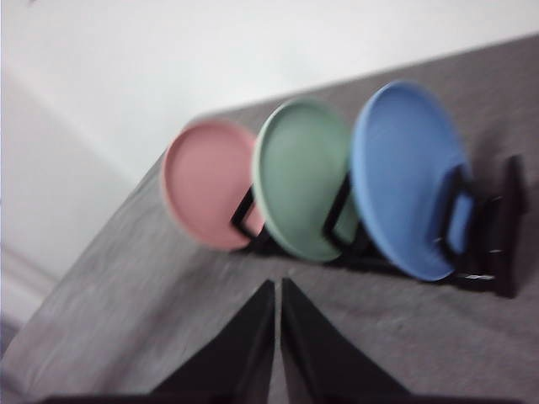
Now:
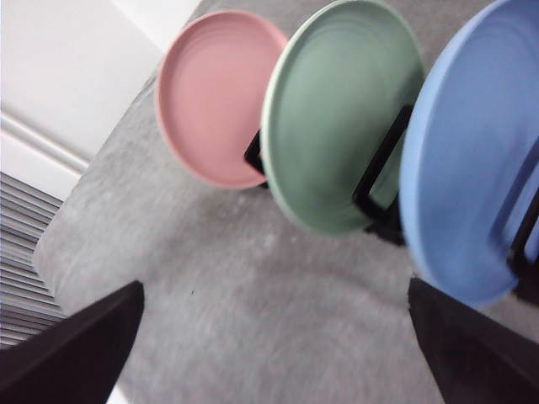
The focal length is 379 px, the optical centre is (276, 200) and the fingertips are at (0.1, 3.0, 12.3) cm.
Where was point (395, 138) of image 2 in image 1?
[346, 191]
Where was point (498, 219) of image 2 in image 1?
[428, 227]
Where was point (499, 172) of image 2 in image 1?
[421, 194]
